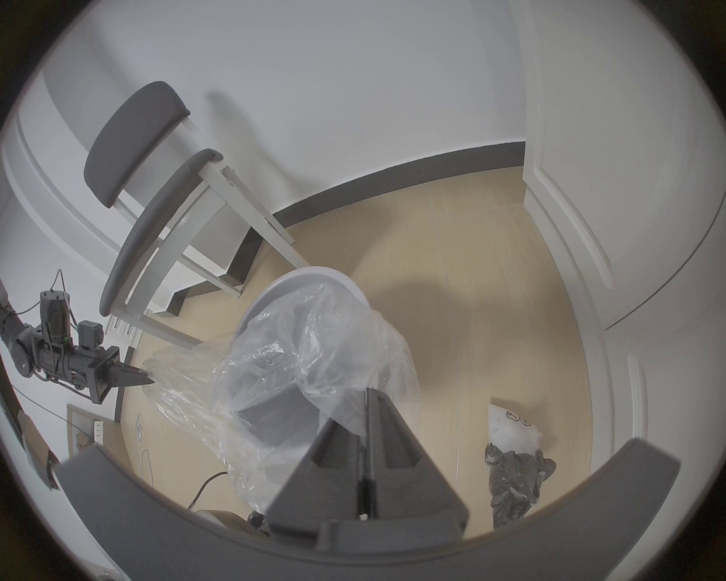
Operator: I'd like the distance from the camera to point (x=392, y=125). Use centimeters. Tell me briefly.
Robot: Point (x=392, y=125) sits about 47.4 centimetres away.
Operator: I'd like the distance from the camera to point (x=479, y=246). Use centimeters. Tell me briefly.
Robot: Point (x=479, y=246) sits about 43.0 centimetres away.
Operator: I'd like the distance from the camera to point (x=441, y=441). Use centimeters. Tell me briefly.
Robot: Point (x=441, y=441) sits about 27.9 centimetres away.
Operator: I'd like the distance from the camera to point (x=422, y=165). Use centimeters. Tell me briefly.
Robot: Point (x=422, y=165) sits about 57.4 centimetres away.
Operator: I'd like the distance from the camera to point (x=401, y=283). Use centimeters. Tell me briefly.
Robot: Point (x=401, y=283) sits about 47.2 centimetres away.
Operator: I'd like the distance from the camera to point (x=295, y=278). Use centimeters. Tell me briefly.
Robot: Point (x=295, y=278) sits about 26.5 centimetres away.
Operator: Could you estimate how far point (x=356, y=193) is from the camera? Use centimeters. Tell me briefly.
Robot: Estimated at 69.6 centimetres.
